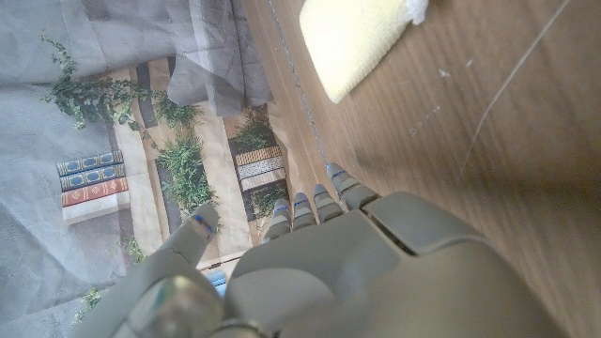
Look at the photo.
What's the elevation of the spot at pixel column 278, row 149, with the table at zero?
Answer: It's 3.4 cm up.
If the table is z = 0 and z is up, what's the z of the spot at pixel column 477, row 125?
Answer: It's 0.0 cm up.
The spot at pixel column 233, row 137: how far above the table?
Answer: It's 13.5 cm up.
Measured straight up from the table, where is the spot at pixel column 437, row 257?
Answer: It's 6.1 cm up.
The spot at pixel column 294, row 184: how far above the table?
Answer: It's 2.3 cm up.
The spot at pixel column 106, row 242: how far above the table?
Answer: It's 47.8 cm up.
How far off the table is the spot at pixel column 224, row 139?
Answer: Its height is 15.9 cm.
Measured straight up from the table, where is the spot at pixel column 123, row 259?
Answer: It's 45.5 cm up.
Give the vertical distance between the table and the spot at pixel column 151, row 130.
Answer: Its height is 31.7 cm.
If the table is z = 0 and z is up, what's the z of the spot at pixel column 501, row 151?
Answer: It's 0.0 cm up.
